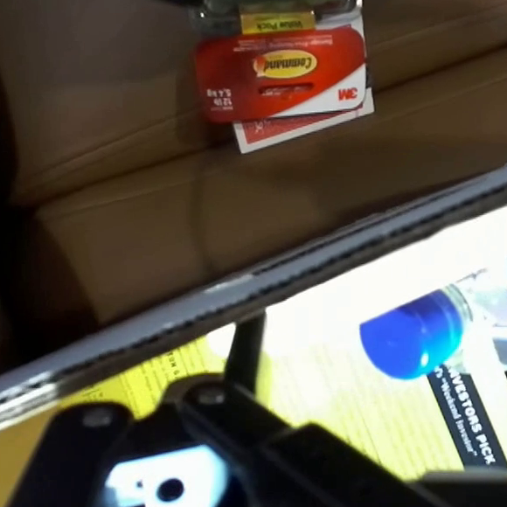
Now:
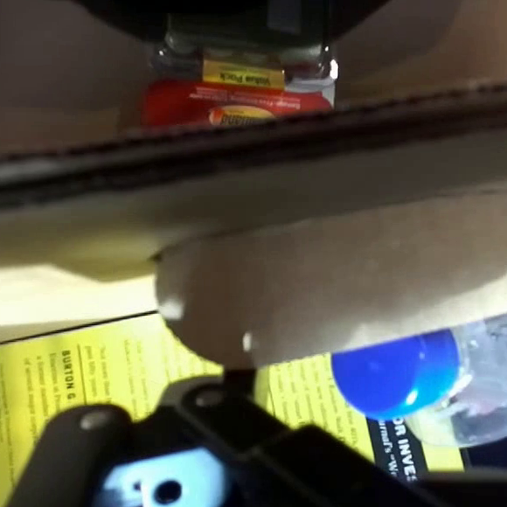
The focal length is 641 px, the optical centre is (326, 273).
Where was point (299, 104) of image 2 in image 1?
[331, 39]
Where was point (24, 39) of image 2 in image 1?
[86, 24]
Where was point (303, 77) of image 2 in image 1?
[332, 13]
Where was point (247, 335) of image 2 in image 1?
moved
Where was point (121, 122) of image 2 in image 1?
[178, 83]
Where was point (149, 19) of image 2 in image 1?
out of view
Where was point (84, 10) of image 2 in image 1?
out of view
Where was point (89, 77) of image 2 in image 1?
[146, 48]
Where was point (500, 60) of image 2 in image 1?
out of view
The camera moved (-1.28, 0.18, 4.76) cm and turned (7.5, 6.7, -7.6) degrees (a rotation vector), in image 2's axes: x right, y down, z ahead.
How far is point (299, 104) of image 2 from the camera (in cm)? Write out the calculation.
Match in image 1: (331, 39)
Lens distortion: small
Without the rotation = (331, 39) rotated by (-7.5, -6.7, 7.6) degrees = (282, 127)
Disparity in y = 127 - 104 = 23 px
Pixels from centre = 127 - 273 = -146 px
Depth = (focal length * move down - pixels from centre * move ahead) / disparity = (641 * 0.18 - (-146) * 4.76) / 23 = (115.38 - (-694.96)) / 23 = 810.34 / 23 = 35.2 cm
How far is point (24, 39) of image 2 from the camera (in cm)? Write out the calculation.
Match in image 1: (86, 24)
Lens distortion: small
Without the rotation = (86, 24) rotated by (-7.5, -6.7, 7.6) degrees = (40, 73)
Disparity in y = 73 - 39 = 34 px
Pixels from centre = 73 - 273 = -200 px
Depth = (focal length * move down - pixels from centre * move ahead) / disparity = (641 * 0.18 - (-200) * 4.76) / 34 = (115.38 - (-952)) / 34 = 1067.38 / 34 = 31.4 cm
